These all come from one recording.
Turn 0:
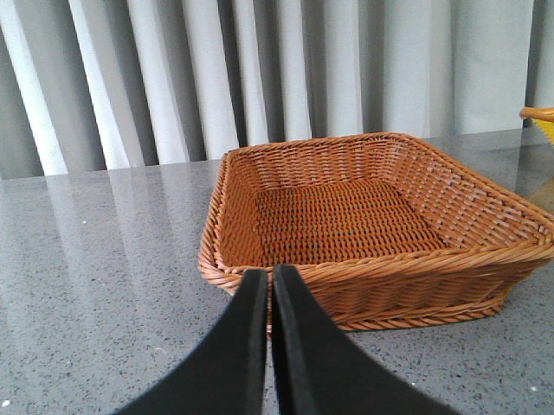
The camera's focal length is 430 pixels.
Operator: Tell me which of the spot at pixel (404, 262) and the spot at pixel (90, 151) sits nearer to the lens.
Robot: the spot at pixel (404, 262)
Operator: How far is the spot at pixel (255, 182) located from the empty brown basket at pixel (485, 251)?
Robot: 32.7cm
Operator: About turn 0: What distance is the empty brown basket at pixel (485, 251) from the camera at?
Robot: 25.4cm
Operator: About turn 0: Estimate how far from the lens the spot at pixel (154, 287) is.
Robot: 37.0cm
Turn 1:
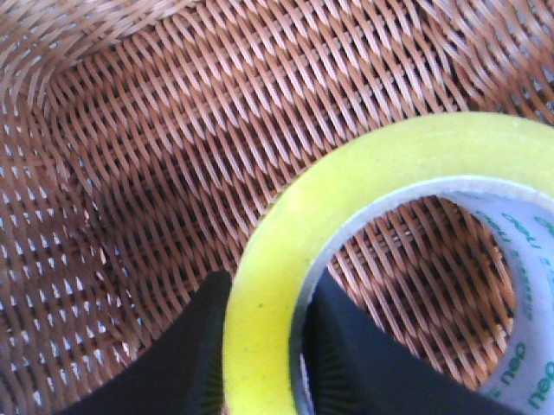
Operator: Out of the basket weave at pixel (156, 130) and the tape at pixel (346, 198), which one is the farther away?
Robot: the basket weave
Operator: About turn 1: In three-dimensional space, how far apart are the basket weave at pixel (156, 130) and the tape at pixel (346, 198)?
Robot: 12.6cm
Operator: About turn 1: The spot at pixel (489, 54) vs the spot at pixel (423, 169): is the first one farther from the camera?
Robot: yes
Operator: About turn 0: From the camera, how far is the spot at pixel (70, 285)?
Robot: 38.5cm
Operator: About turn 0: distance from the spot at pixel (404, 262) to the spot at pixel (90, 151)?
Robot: 68.1cm
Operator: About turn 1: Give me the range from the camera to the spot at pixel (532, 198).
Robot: 9.0cm
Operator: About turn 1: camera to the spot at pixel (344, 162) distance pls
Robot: 9.0cm
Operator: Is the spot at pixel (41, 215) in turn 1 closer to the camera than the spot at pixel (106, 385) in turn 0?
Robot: yes
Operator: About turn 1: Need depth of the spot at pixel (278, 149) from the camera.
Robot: 18.4cm
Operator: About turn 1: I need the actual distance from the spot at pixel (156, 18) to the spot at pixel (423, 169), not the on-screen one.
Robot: 15.2cm
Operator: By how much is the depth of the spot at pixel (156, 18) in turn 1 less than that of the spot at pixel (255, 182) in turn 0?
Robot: 34.8cm
